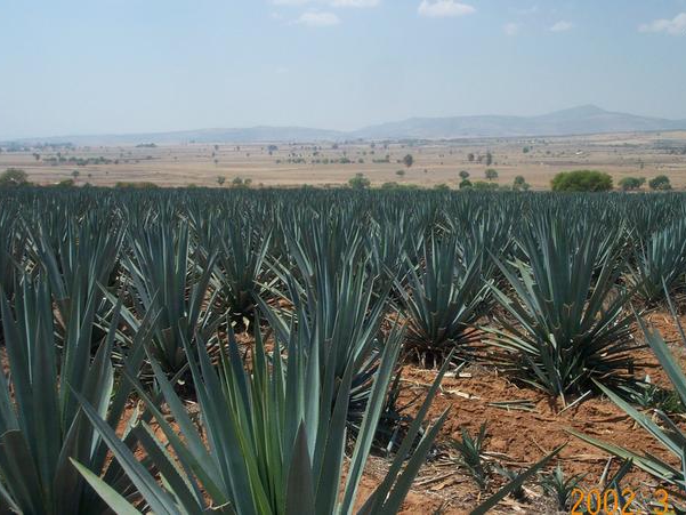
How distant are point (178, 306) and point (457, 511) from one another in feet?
6.91

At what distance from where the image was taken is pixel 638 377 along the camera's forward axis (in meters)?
4.07

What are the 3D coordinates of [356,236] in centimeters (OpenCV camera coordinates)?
(11, -17, 505)

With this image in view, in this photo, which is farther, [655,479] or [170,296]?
[170,296]

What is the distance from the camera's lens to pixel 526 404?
3673 millimetres

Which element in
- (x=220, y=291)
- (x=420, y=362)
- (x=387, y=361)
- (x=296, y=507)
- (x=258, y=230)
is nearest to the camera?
(x=296, y=507)

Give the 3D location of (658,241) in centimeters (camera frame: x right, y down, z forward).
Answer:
(337, -17, 660)

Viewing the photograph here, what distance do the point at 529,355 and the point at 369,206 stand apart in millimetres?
7466

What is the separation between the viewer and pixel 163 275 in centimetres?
388

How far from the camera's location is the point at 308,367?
1760mm

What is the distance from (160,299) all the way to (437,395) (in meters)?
1.76

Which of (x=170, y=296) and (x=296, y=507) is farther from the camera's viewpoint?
(x=170, y=296)

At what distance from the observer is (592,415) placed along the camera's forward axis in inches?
139

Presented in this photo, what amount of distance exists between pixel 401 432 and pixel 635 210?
8.53 meters

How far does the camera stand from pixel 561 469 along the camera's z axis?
271 centimetres

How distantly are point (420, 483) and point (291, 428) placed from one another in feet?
4.46

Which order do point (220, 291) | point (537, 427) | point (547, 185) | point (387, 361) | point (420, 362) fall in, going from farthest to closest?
point (547, 185), point (220, 291), point (420, 362), point (537, 427), point (387, 361)

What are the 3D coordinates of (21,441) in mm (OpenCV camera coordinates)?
(-821, 469, 1615)

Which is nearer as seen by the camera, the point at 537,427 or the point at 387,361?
the point at 387,361

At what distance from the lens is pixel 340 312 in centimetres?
301

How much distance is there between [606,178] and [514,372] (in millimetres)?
45921

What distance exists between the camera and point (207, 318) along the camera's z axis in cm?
412

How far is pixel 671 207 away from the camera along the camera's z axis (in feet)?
38.3
